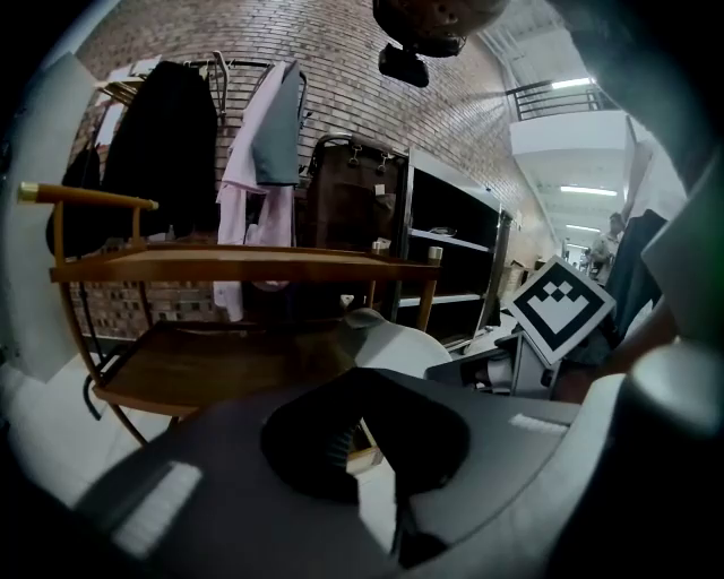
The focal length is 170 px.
Q: Looking at this photo, what's the depth of pixel (309,130)?
[a] 1.039 m
[b] 0.484 m
[c] 0.709 m
A: c
Q: nearer the camera? pixel (500,346) or pixel (415,136)
[a] pixel (415,136)
[b] pixel (500,346)
A: b
Q: How far off is pixel (399,253) from whoever took this picture?
[a] 0.252 m
[b] 0.393 m
[c] 0.615 m
[d] 0.962 m
A: c
Q: Depth of pixel (294,179) from the viewer?
[a] 0.900 m
[b] 0.413 m
A: b
Q: Pixel (490,362) closer than 0.2 m to the lens?
[a] No
[b] Yes
A: b
Q: Would you say pixel (225,239) sits under 0.33 m away from the camera?
[a] Yes
[b] No
A: b
